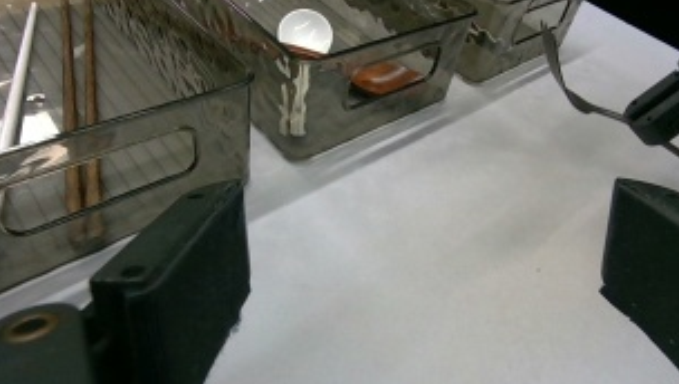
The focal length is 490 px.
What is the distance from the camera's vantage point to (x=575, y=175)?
1.110 ft

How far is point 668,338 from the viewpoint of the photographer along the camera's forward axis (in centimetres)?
7.7

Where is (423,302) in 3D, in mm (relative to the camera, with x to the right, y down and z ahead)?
(44, 58, 254)

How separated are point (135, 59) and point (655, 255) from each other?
361 mm

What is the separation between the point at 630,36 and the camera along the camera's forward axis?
515 millimetres

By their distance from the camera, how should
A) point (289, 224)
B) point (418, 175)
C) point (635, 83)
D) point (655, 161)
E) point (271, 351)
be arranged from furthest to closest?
point (635, 83) > point (655, 161) > point (418, 175) > point (289, 224) > point (271, 351)

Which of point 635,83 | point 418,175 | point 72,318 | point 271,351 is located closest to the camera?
point 72,318

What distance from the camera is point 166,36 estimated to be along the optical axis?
0.311 meters

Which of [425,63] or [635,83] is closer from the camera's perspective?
[425,63]

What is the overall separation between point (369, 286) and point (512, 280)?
0.083m

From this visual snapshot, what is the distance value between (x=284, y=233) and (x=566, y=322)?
0.161m

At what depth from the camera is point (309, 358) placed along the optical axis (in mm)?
228

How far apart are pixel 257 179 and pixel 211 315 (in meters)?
0.217

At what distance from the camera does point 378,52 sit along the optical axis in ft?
0.924

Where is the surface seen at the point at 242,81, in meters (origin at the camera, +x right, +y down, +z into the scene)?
(-0.046, -0.053, 0.236)

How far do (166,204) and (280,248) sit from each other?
62 mm

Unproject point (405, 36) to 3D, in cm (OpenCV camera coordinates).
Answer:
(4.0, -9.4, 28.7)

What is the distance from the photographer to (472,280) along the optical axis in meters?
0.266

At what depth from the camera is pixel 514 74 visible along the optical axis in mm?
421

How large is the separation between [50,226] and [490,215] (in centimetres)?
23.4

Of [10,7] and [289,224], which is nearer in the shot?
[289,224]

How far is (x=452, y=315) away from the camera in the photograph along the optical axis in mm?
250

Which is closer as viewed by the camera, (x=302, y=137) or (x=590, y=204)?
(x=302, y=137)
